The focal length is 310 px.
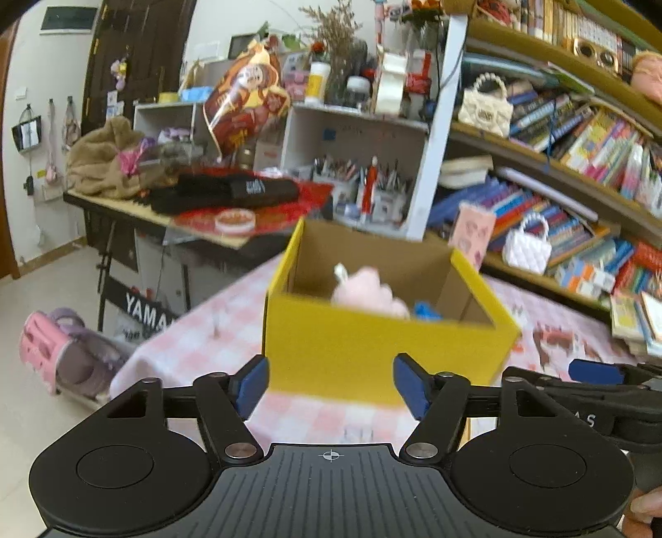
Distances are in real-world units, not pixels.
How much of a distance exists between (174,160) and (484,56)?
2.827 feet

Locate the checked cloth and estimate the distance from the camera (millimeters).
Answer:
(186, 352), 321 millimeters

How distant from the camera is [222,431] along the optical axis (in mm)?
65

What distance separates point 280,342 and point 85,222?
2.523 metres

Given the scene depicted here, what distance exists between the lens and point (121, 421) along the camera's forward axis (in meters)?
0.061

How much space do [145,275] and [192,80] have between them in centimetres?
93.1

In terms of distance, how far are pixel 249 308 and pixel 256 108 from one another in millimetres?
587

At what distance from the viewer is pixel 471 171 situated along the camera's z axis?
0.664 metres

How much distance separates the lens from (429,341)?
0.256 m

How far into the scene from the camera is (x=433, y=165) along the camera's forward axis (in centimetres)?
64.7

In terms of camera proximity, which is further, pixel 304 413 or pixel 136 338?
pixel 136 338

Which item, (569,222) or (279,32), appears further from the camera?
(279,32)

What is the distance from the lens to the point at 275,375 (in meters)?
0.283

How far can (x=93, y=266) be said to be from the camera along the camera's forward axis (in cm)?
166.1

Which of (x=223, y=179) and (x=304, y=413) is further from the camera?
(x=223, y=179)

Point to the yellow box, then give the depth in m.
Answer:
[372, 352], 0.263 m

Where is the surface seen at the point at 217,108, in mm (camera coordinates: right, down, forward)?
(-316, -479, 696)

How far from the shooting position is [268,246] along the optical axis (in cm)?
58.0

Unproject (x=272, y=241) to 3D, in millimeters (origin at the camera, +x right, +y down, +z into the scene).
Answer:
(-119, -87, 593)
